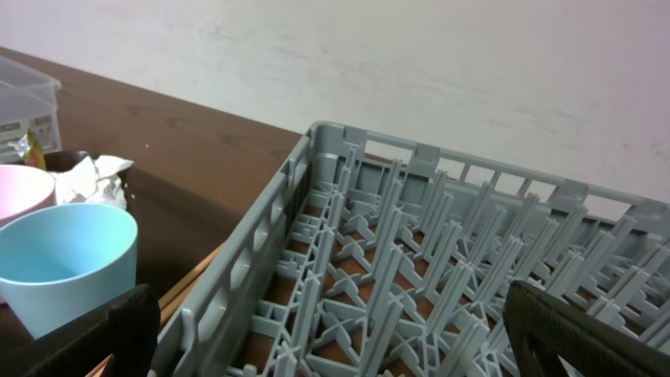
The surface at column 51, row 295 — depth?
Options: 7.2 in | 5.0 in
7.2 in
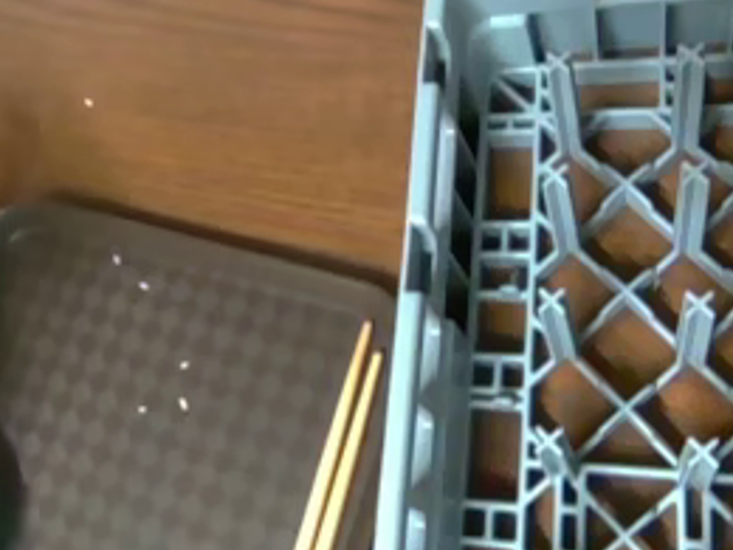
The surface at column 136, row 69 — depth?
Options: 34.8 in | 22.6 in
22.6 in
